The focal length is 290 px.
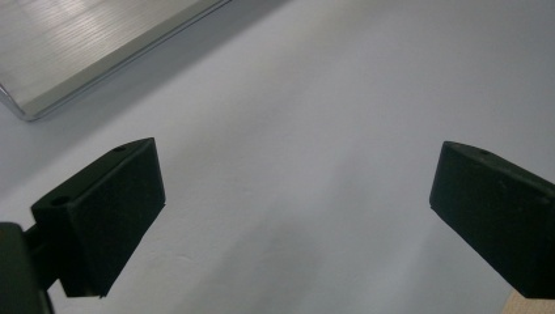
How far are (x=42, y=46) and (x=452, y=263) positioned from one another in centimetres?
30.0

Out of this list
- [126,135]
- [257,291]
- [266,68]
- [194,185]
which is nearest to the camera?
[257,291]

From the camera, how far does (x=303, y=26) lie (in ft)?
0.758

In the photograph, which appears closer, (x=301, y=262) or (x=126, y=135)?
(x=301, y=262)

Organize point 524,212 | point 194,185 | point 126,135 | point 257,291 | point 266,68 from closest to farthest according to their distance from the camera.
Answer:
point 524,212
point 257,291
point 194,185
point 126,135
point 266,68

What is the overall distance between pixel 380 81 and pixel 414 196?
0.086 m

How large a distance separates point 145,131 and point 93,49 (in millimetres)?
83

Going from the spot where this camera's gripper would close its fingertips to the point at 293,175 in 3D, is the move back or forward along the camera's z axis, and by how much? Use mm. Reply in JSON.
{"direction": "forward", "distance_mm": 49}

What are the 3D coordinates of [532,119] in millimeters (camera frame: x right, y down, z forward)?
(158, -23, 175)

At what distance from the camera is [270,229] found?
145 millimetres

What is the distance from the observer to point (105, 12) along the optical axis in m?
0.229

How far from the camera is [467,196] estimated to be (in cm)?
7.8

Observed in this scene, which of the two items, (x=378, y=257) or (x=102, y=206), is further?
(x=378, y=257)

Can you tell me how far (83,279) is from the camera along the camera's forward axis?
64 millimetres

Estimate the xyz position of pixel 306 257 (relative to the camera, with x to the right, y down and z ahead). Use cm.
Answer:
(1.4, 4.8, 13.7)

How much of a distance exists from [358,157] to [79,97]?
0.195 metres

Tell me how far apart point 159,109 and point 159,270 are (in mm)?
105

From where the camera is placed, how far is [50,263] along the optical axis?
0.199 feet

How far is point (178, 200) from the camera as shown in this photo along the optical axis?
6.11 inches

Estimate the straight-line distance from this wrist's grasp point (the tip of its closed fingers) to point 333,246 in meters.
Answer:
0.053

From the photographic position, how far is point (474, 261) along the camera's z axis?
0.436 ft

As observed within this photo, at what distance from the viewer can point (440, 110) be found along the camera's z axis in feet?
0.594

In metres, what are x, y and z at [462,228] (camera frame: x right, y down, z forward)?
(0.053, 0.020, 0.081)

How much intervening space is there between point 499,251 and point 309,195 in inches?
3.63

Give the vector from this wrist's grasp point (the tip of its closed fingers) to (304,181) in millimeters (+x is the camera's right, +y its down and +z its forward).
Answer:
(5, 11, 47)

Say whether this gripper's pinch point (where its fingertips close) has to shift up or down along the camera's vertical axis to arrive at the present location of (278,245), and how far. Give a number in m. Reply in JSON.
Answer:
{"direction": "down", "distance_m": 0.042}

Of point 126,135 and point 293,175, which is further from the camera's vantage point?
point 126,135
